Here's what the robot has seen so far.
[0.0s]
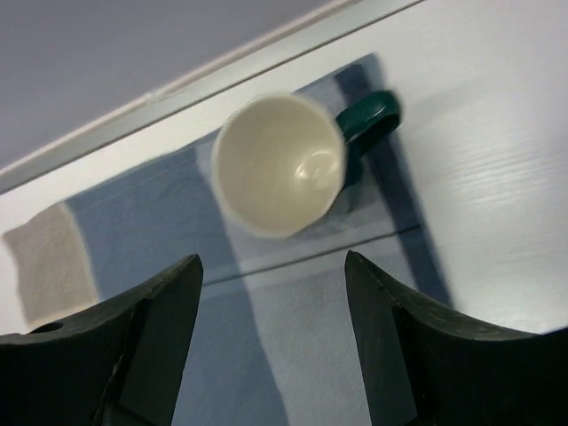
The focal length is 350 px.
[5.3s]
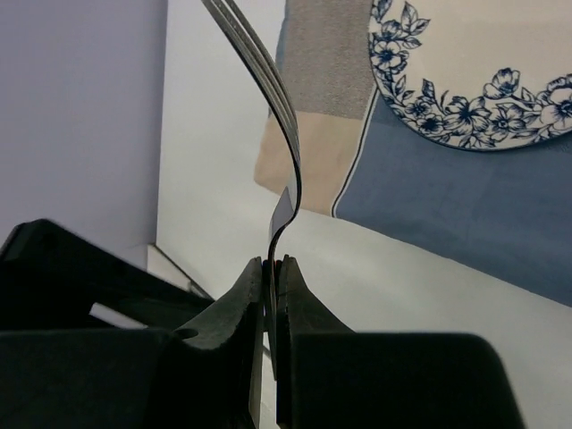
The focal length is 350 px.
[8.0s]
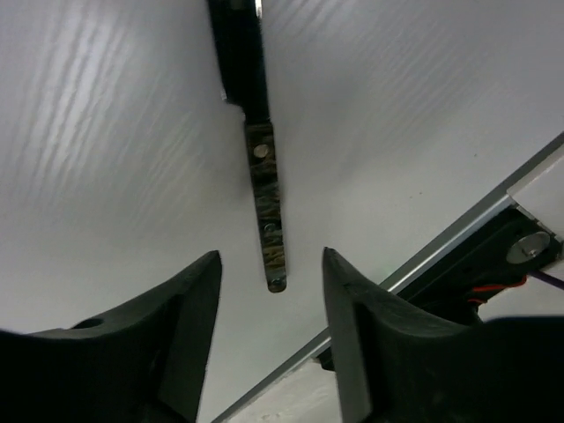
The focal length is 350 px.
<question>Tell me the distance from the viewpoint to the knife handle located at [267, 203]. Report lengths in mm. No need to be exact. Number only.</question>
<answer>172</answer>
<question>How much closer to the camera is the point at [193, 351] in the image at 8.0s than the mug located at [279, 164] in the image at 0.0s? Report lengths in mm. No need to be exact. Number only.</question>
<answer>107</answer>
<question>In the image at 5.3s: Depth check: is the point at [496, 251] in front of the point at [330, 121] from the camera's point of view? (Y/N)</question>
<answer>Y</answer>
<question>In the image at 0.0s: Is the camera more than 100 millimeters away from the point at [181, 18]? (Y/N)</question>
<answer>Y</answer>
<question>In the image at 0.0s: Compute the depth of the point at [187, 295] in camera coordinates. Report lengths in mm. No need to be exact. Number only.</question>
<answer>127</answer>
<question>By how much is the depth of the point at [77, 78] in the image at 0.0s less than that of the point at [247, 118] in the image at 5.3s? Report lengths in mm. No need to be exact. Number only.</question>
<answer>181</answer>
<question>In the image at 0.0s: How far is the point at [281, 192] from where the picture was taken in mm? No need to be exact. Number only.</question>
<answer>211</answer>
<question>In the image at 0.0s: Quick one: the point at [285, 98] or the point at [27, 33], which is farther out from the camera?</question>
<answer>point at [27, 33]</answer>
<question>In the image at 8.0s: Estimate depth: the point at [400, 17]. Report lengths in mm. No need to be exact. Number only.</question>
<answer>135</answer>
